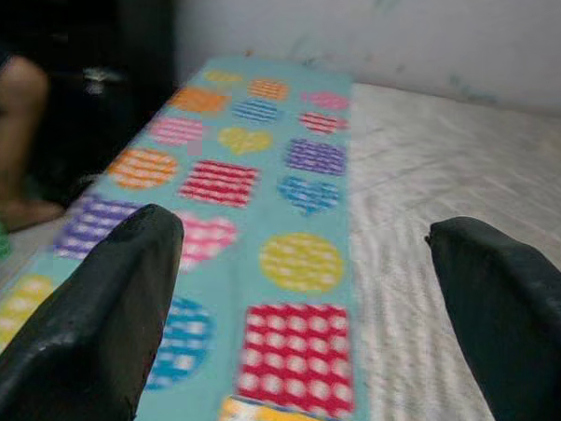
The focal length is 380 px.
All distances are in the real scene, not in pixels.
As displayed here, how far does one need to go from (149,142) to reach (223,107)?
0.249 meters

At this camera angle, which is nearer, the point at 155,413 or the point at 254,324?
the point at 155,413

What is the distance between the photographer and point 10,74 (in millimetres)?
855

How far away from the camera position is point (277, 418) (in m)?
0.400

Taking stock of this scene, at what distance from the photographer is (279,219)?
676 millimetres

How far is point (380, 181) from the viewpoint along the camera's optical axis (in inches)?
32.41

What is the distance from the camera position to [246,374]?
439 millimetres

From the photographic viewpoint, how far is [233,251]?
0.598 meters

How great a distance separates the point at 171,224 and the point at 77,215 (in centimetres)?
60.3

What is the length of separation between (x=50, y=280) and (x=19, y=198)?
26.06 inches

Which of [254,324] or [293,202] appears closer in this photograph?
[254,324]

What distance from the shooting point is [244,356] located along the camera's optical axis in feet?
1.502

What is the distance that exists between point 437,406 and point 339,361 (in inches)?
4.66

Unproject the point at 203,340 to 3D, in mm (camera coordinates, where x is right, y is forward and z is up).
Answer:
(-94, 467, -159)

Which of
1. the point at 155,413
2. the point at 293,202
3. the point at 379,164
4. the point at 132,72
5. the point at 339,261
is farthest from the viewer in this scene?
the point at 132,72

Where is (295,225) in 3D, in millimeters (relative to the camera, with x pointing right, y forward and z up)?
(26, 668, -27)

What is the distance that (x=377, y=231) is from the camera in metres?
0.686

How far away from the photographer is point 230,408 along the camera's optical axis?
1.313ft

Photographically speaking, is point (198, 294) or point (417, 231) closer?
point (198, 294)

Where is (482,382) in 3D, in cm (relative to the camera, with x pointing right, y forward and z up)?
(4.2, 8.0, -3.6)

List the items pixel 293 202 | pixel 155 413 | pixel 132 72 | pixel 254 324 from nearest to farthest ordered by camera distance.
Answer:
pixel 155 413 → pixel 254 324 → pixel 293 202 → pixel 132 72

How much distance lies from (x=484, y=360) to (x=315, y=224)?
0.601 meters

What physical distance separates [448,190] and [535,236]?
181 mm
